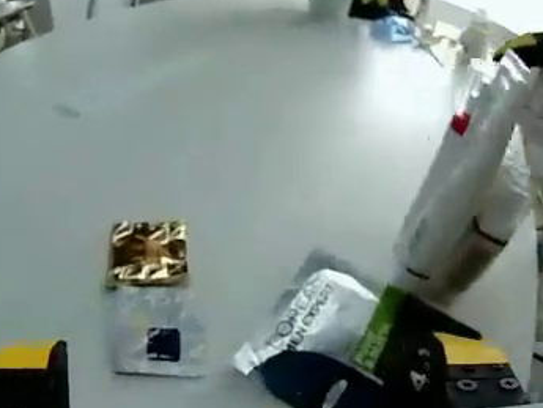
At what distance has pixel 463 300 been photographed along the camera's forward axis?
0.238 metres

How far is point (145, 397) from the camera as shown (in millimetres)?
163

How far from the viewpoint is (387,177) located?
13.55 inches

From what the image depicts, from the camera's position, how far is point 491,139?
0.135m

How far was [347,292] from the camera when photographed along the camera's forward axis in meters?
0.234

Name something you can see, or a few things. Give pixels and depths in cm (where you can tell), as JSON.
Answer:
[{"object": "clear sachet", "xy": [159, 336]}, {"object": "white sachet", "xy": [306, 314], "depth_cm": 21.8}, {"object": "round white table", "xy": [44, 159], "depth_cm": 30.3}, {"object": "gold packet", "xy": [148, 254], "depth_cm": 23.8}]

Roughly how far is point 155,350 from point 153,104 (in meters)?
0.322

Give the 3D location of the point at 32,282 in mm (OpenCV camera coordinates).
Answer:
(-180, 61, 200)

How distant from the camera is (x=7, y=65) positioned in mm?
523

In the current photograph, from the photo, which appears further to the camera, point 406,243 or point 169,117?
point 169,117

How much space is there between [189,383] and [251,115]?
315 millimetres

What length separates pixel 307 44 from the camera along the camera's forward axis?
2.195 feet

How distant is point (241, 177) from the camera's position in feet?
1.036

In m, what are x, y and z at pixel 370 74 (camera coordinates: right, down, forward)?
(0.191, -0.239, 0.575)

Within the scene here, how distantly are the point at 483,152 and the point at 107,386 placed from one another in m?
0.246

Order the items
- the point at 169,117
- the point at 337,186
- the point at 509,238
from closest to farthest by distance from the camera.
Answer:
the point at 509,238 → the point at 337,186 → the point at 169,117

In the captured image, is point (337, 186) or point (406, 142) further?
point (406, 142)

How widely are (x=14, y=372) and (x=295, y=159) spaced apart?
1.019ft
